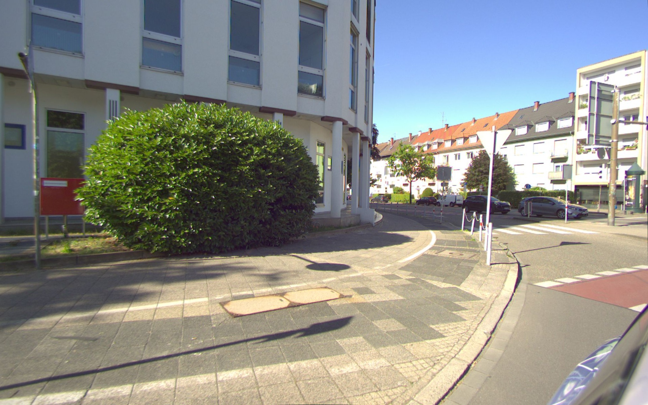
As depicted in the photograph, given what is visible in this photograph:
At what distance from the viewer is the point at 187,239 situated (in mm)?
6649

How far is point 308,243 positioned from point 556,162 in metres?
52.2

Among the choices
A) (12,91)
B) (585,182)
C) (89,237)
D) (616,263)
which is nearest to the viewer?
(89,237)

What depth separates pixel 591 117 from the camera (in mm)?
16497

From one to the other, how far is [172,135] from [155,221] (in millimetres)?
1694

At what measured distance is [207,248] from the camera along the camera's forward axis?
22.6ft

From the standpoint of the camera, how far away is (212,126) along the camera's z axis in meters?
7.27

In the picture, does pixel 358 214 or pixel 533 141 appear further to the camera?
pixel 533 141

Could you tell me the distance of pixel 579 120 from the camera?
44302 mm

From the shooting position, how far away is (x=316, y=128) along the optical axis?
541 inches

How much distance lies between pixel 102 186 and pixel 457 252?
797cm

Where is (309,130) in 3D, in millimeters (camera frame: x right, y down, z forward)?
(-392, -2589, 13219)

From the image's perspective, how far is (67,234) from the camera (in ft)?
23.7

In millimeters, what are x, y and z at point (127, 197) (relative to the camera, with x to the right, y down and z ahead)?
(-3686, -12, 6434)

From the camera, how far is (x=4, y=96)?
29.1ft

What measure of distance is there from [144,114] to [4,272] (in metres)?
3.50

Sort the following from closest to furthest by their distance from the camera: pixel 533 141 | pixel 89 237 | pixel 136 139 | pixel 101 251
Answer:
pixel 101 251, pixel 136 139, pixel 89 237, pixel 533 141

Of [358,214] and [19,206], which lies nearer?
[19,206]

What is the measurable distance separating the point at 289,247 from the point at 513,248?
22.0ft

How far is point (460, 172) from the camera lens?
2554 inches

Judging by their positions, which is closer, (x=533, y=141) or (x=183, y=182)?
(x=183, y=182)

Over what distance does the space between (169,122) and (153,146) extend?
0.85 m

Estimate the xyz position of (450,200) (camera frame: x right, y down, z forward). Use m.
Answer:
(19.68, 0.27, 50.38)
